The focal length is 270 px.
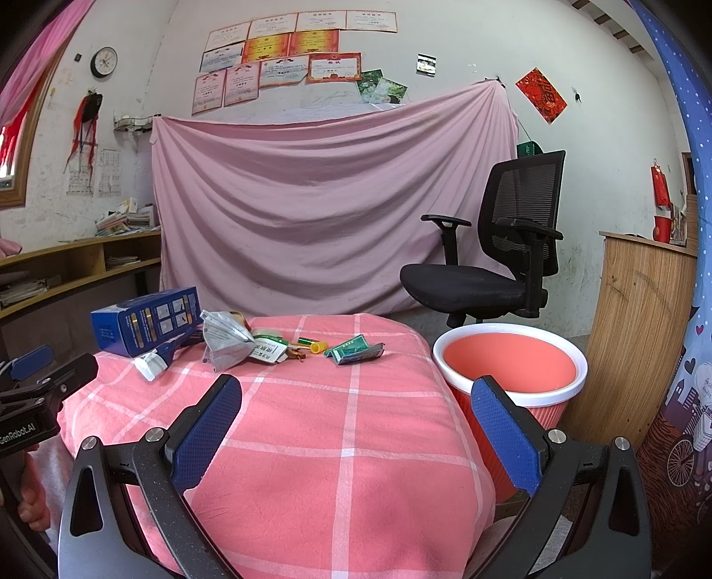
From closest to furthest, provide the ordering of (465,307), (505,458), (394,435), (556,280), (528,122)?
(505,458) < (394,435) < (465,307) < (528,122) < (556,280)

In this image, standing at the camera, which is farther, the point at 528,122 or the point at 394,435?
the point at 528,122

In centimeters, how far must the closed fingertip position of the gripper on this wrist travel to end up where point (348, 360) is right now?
21.5

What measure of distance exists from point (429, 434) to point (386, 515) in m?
0.095

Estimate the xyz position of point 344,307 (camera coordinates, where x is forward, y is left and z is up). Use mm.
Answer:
(1244, 41, -43)

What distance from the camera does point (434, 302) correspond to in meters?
0.724

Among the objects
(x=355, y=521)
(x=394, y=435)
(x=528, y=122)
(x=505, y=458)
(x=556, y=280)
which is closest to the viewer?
(x=505, y=458)

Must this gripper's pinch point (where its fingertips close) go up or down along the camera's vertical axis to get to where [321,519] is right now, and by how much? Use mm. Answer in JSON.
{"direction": "down", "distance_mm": 92}

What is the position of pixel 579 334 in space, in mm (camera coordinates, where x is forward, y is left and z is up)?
(1414, -1585, -257)

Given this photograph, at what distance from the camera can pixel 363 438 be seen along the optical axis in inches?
7.73

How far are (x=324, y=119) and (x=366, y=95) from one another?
9.95 inches

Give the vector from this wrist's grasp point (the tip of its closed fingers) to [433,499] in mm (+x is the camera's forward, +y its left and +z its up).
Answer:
(5, -51, -93)

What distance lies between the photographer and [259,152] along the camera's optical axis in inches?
42.37

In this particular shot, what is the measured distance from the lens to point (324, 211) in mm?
1153

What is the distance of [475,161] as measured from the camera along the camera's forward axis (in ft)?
3.612

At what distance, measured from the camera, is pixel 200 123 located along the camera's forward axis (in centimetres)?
100.0

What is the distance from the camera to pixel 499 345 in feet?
1.633

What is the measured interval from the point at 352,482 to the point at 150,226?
1.485 meters

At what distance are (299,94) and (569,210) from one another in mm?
1663

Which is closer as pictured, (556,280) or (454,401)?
(454,401)

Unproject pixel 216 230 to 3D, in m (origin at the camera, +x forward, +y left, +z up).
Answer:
(1.126, 0.632, 0.310)

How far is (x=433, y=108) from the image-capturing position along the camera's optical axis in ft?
3.469

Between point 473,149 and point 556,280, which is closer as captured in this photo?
point 473,149

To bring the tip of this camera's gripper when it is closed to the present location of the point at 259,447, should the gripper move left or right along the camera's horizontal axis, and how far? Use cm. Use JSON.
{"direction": "left", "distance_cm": 7.3}

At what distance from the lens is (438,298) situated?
2.317ft

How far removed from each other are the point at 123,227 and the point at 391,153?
1.276 metres

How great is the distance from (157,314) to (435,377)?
1.410 feet
